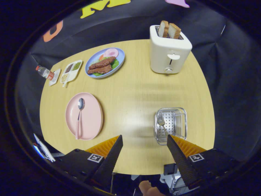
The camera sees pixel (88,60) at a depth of 39 centimetres.
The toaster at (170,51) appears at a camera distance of 20 centimetres.
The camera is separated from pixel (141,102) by 32 centimetres.
